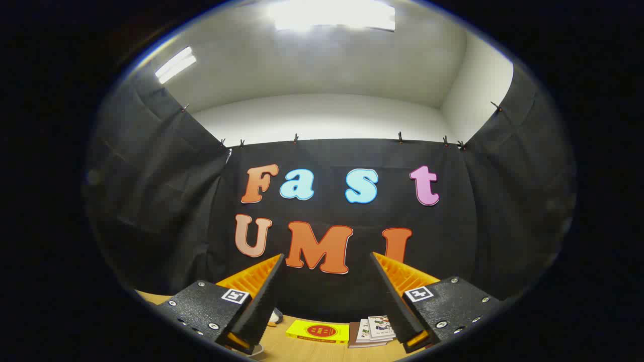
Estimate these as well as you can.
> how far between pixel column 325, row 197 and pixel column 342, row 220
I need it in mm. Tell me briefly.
About 194 mm apart.
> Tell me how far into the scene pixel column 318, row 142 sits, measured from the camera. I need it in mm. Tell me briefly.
Depth: 1236 mm.
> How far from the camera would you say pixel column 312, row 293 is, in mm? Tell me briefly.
Roughly 750 mm.
